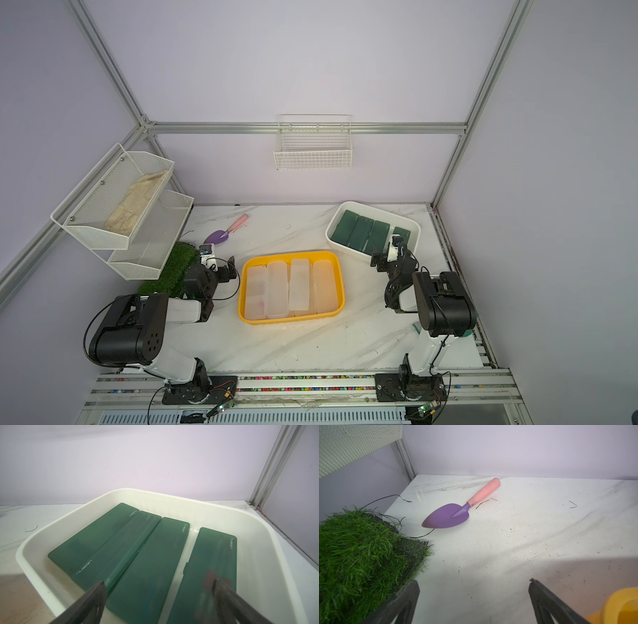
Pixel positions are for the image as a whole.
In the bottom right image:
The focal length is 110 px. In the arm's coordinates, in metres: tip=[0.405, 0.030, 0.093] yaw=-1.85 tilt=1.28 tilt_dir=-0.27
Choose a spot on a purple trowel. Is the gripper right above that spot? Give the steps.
Purple trowel: pixel (446, 516)
Going straight down, the gripper lands at: (477, 608)
Offset right in the picture ≈ -0.066 m
Offset up in the picture ≈ 0.155 m
Picture right, in the arm's axes = (cos(yaw), sin(yaw)) = (cos(-1.85), sin(-1.85)) = (-0.276, -0.961)
Picture up, in the arm's axes = (-sin(yaw), cos(yaw)) = (0.961, -0.276)
Move = offset right × picture right + offset up × picture up = -0.066 × (-0.276, -0.961) + 0.155 × (0.961, -0.276) = (0.167, 0.021) m
Goal = tip + move = (0.405, 0.030) + (0.167, 0.021) = (0.572, 0.051) m
Distance to move = √(0.167² + 0.021²) = 0.168 m
Lined up (within 0.02 m)? 0.168 ≥ 0.02, so no
